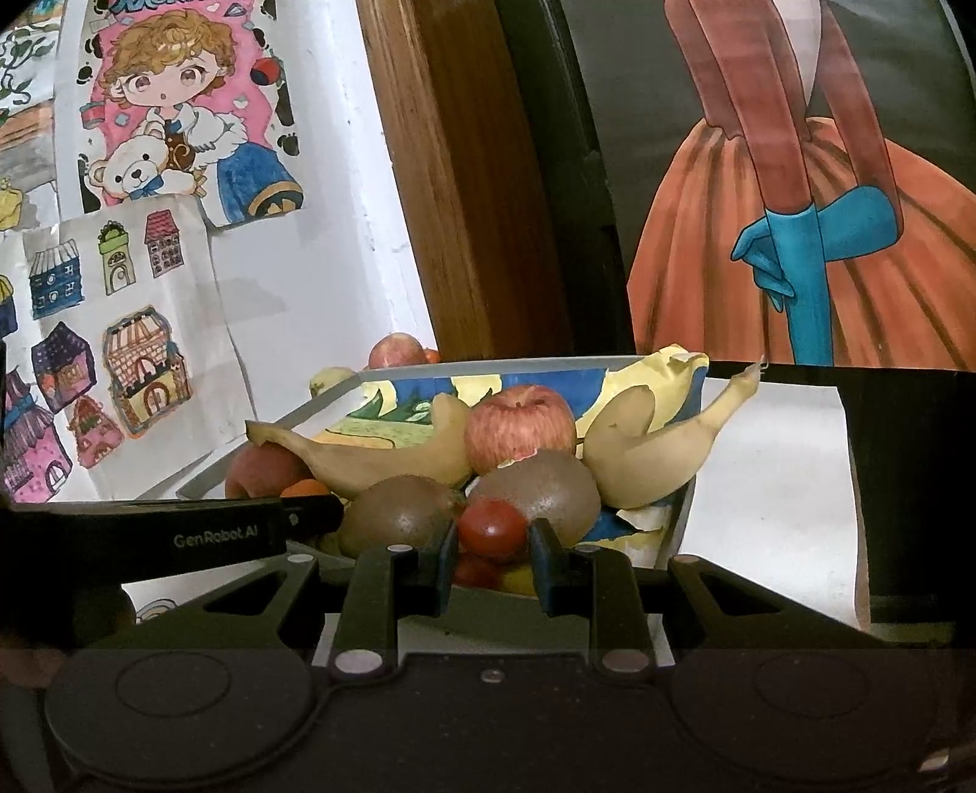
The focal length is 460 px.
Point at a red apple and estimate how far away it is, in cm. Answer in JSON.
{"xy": [523, 419], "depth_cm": 25.2}
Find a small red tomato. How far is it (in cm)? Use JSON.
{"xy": [493, 529], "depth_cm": 14.0}
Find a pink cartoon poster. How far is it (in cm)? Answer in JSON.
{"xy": [181, 100], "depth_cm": 29.4}
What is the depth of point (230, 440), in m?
0.41
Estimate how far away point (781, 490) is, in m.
0.22
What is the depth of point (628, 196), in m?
0.56
